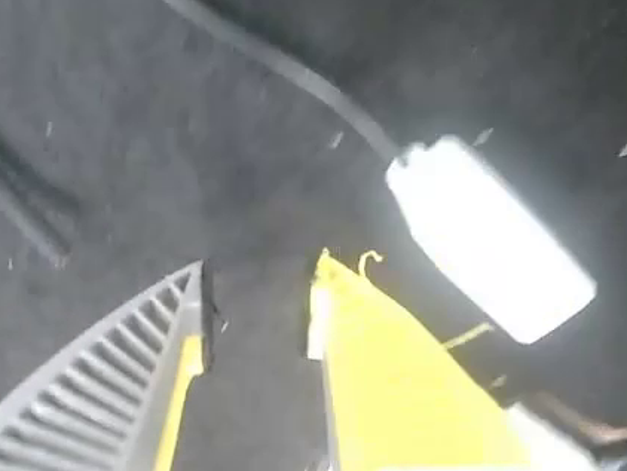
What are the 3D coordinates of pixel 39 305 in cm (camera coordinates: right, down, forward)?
(-7.4, 1.9, 18.2)

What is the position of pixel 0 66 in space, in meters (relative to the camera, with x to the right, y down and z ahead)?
(-0.069, -0.037, 0.143)

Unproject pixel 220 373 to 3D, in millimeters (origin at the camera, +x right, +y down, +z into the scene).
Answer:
(-28, 42, 206)

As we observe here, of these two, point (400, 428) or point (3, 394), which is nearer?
point (400, 428)

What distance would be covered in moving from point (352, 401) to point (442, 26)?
93 mm

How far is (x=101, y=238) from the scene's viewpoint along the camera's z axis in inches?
6.78

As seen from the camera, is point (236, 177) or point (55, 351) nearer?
point (236, 177)

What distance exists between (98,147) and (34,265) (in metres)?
0.040

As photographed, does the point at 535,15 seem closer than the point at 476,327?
Yes

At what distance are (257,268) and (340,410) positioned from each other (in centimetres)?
9.3

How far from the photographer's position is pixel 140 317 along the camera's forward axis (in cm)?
11.0

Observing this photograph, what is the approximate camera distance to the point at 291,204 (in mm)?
174

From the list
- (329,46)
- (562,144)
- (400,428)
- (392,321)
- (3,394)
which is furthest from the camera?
(3,394)

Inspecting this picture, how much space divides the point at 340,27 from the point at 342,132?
0.086ft

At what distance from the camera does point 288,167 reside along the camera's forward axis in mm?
168

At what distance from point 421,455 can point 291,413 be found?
13.9 centimetres

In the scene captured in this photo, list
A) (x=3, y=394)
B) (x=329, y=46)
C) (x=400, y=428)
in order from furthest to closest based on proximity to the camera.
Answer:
(x=3, y=394) → (x=329, y=46) → (x=400, y=428)

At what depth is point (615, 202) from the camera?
0.188 metres

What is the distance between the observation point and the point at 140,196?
0.547 feet

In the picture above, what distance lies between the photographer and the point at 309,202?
0.174 m

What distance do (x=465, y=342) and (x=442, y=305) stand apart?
0.018 meters

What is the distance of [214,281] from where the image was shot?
185 millimetres

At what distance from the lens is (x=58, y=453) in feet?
0.274
